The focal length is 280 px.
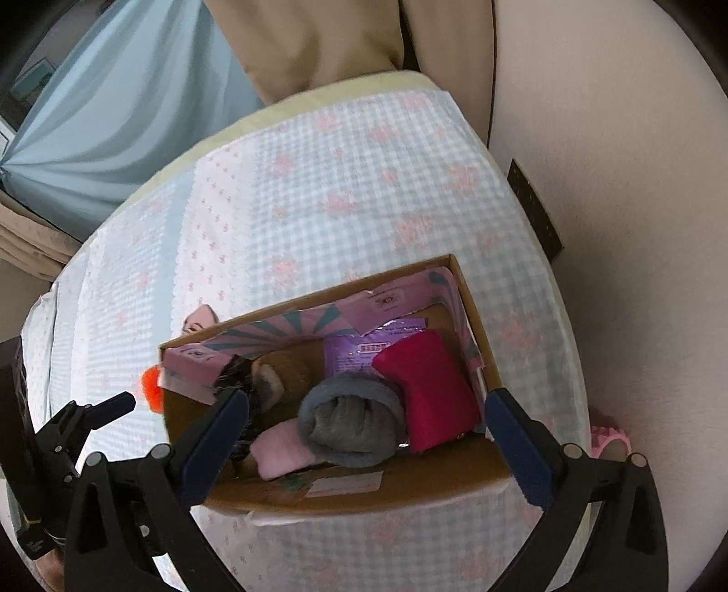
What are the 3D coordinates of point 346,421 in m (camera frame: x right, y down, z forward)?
(-0.015, 0.085, 0.202)

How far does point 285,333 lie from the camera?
0.258 m

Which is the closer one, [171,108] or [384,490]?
[384,490]

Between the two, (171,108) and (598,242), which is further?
(171,108)

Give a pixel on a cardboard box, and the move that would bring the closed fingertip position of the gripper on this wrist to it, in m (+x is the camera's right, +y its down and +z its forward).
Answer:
(355, 493), offset (-0.008, 0.100, 0.047)

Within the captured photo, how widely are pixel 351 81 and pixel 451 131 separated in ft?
0.908

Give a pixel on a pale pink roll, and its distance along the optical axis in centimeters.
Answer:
(282, 448), 23.6 centimeters

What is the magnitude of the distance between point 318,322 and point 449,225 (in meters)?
0.179

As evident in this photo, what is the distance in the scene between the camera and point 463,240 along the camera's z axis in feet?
0.938

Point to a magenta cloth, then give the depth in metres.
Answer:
(432, 387), 0.213 metres

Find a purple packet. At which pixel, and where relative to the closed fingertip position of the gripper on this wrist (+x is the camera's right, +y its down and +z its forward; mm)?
(359,348), offset (-7, 2, 149)

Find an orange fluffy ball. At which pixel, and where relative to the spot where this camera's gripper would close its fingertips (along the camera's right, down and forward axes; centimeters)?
(152, 385), offset (-28.4, 6.4, 15.5)

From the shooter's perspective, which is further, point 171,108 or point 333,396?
point 171,108

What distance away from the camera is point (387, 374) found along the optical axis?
0.742 ft

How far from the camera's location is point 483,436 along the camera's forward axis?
203mm

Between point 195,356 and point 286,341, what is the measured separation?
0.107m

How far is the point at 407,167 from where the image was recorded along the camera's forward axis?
33.4cm

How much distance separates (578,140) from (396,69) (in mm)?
404

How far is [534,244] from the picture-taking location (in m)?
0.264

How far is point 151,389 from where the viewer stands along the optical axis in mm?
284

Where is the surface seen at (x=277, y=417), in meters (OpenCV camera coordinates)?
(-0.092, 0.114, 0.272)

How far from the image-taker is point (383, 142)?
1.171 ft

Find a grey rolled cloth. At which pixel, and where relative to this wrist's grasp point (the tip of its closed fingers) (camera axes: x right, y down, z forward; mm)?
(350, 421), offset (-12, 48, 72)
